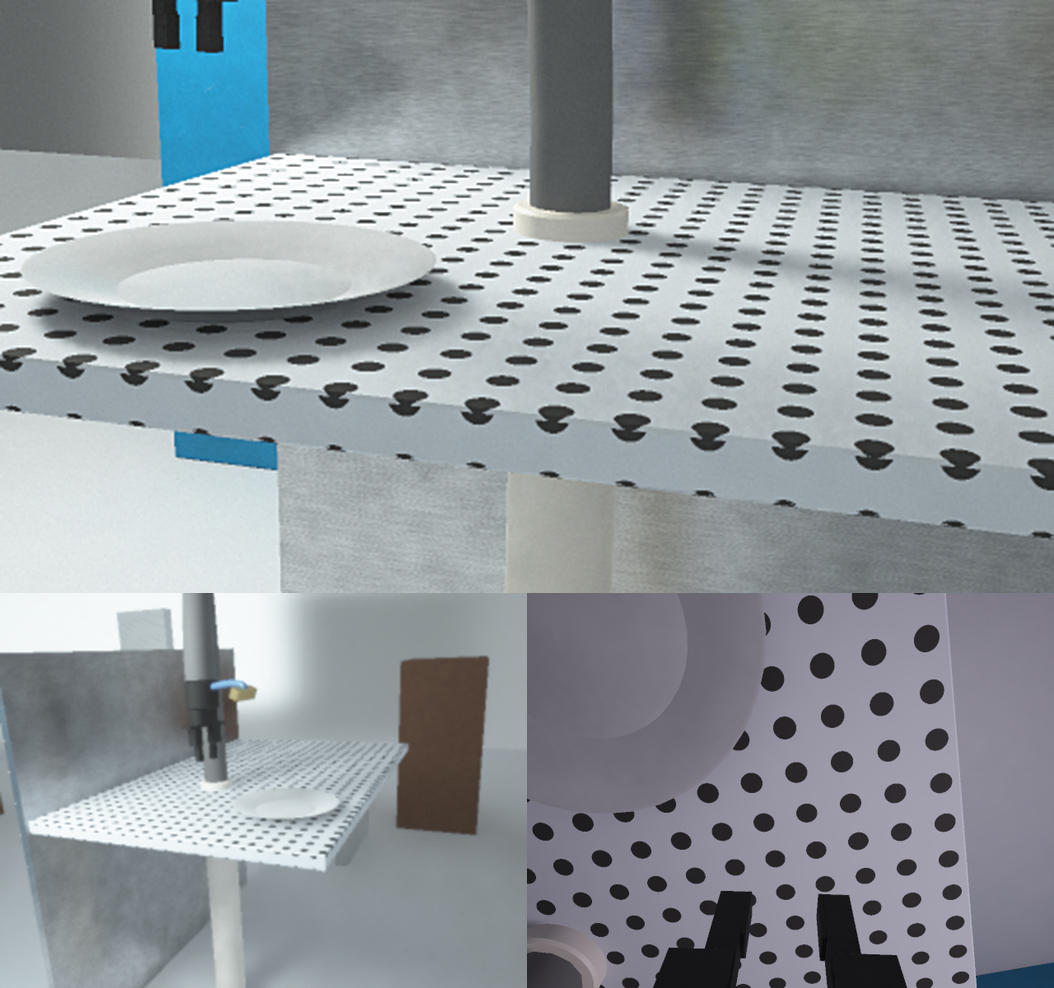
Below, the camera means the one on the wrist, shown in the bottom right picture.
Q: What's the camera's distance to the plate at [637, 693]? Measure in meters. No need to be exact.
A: It's 0.26 m away.
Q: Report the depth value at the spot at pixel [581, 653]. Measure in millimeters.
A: The depth is 247 mm.
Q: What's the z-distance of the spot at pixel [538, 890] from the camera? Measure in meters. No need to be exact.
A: I'd estimate 0.33 m.
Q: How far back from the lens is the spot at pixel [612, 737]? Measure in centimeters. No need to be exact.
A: 27 cm or so.
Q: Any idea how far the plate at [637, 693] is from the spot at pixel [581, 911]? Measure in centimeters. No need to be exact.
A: Approximately 21 cm.
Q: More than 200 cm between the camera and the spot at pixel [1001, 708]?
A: No.
